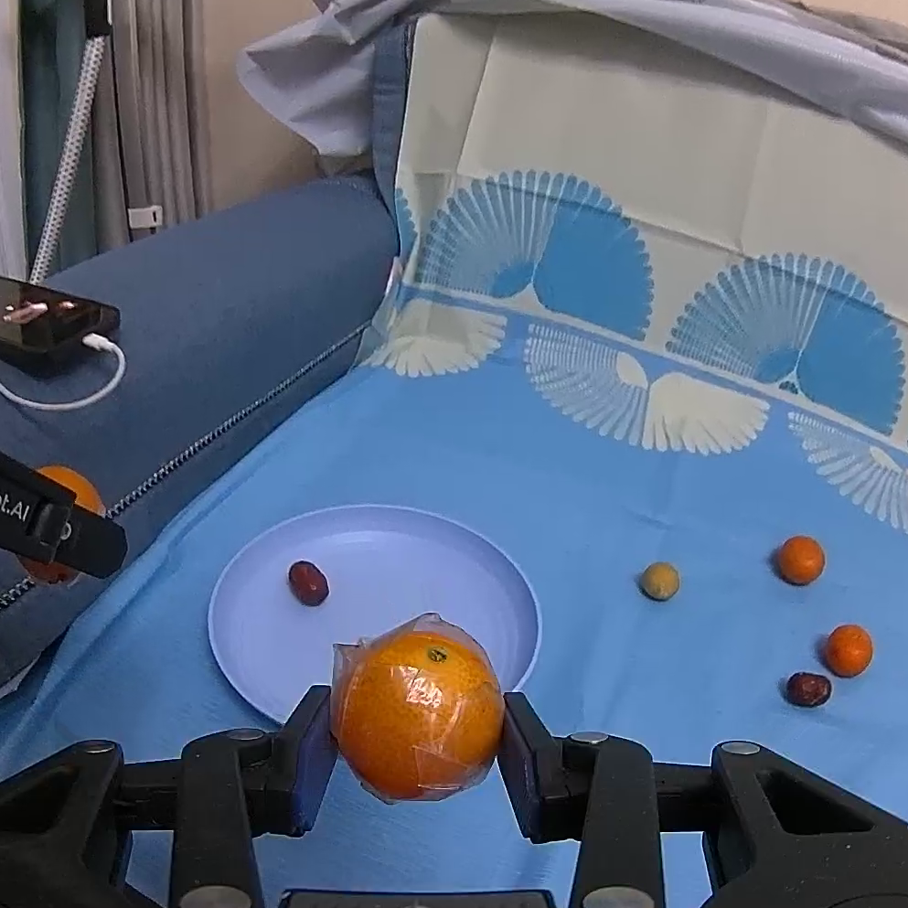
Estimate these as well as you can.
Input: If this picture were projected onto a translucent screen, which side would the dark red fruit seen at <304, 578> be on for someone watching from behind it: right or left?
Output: right
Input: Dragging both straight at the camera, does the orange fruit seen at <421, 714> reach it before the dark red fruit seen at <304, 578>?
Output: yes
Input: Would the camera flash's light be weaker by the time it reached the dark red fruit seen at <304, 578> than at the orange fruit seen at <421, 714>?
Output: yes
